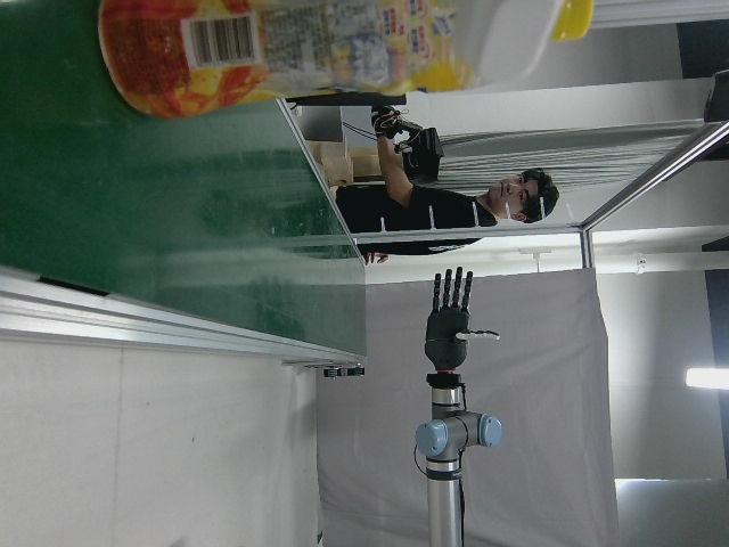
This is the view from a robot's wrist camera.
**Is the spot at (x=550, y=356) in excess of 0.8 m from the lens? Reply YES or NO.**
YES

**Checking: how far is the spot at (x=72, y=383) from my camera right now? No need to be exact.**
roughly 0.5 m

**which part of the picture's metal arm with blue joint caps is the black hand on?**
on the end of it

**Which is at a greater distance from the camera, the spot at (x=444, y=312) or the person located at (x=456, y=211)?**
the person located at (x=456, y=211)

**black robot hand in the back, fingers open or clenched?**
Its fingers are open and extended.

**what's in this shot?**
A sideways view of a lab with a green table, a labelled bottle close to the camera, a man in a black shirt, and a robot arm in front of a grey cloth.

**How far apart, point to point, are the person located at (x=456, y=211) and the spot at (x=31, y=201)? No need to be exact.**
roughly 1.9 m

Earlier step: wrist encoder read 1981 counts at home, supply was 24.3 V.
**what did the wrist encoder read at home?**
1981 counts

